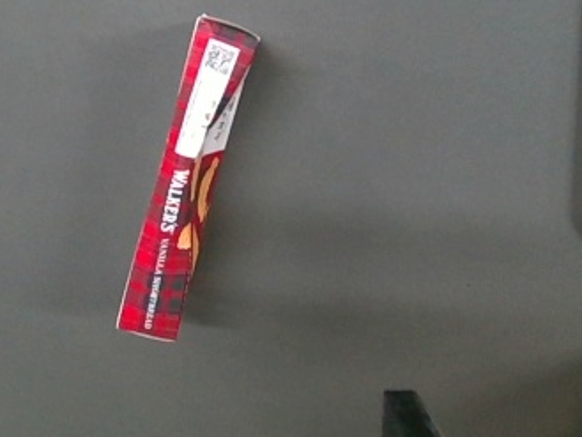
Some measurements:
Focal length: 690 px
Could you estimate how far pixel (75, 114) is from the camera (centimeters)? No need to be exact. 51 centimeters
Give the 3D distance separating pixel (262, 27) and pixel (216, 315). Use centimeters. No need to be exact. 23 centimeters
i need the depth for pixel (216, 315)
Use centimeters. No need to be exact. 56 centimeters
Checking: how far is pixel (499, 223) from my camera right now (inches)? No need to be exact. 22 inches
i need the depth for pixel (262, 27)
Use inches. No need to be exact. 20 inches
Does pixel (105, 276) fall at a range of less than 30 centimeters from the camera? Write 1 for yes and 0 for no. 0
